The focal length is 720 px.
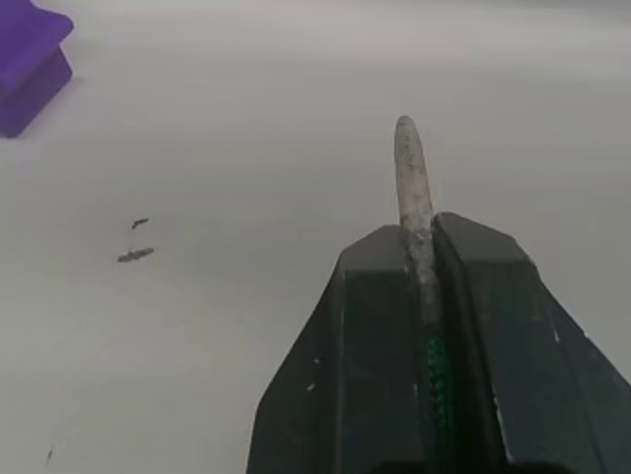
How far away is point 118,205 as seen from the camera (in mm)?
173

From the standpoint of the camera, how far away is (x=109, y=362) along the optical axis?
14.4cm

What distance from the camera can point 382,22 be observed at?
0.726 ft

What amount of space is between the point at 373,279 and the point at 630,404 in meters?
0.028

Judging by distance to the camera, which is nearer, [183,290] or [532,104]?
[183,290]

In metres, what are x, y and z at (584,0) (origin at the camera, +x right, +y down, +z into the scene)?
(0.090, -0.079, 0.228)

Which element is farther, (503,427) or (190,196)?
(190,196)

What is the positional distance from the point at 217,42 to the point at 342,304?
0.529 feet

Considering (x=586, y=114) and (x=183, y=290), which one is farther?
(x=586, y=114)

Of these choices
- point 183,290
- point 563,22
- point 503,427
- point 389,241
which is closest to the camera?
point 503,427

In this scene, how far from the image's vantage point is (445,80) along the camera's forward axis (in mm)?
200

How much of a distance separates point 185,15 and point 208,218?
0.091 metres

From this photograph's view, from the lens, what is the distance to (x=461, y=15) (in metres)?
0.224

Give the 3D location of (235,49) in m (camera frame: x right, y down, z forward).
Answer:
(-0.024, -0.057, 0.214)

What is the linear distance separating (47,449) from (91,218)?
0.186 feet

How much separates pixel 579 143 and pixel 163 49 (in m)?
0.125

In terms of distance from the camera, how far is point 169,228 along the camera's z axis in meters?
0.167

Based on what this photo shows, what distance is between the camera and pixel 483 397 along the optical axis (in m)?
0.065

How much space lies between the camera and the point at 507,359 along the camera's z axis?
6.7 centimetres

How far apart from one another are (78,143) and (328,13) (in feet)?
0.295

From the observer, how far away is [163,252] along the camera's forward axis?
0.163 metres

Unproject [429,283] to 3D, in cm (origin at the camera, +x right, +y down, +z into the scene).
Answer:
(1.4, 0.6, 8.7)

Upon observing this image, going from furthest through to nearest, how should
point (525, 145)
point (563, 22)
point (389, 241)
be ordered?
point (563, 22) > point (525, 145) > point (389, 241)
